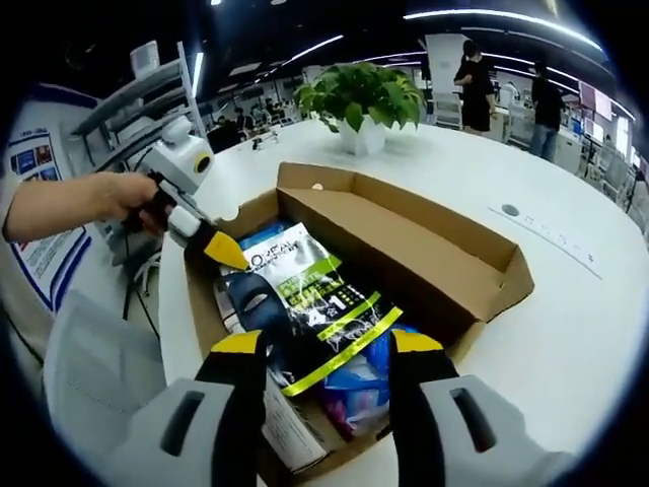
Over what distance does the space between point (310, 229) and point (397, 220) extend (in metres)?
0.117

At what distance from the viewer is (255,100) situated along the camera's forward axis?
511.4 centimetres

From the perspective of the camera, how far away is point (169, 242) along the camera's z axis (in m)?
0.439

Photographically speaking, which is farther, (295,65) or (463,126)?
(295,65)

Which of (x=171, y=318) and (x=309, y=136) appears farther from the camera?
(x=309, y=136)

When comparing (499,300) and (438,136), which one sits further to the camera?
(438,136)

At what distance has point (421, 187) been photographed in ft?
1.308

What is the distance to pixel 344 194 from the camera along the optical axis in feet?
1.182

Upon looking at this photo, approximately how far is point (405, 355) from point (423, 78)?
605.9 centimetres

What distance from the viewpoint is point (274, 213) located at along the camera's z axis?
1.015ft

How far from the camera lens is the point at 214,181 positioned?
753mm

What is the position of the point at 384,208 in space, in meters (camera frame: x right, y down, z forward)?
(0.095, -0.050, 0.330)

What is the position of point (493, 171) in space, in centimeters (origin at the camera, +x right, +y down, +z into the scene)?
(44.1, -17.8, 41.1)

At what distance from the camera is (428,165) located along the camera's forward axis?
1.574 feet

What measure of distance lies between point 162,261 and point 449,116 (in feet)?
11.217

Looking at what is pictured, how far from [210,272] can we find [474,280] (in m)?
0.314

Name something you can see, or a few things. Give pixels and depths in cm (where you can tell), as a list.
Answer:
- white card (289, 426)
- blue packet (355, 396): 10.6 cm
- potted plant (360, 96): 45.7 cm
- open cardboard shoe box (421, 254)
- round white table (577, 335)

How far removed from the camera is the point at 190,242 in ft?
0.611
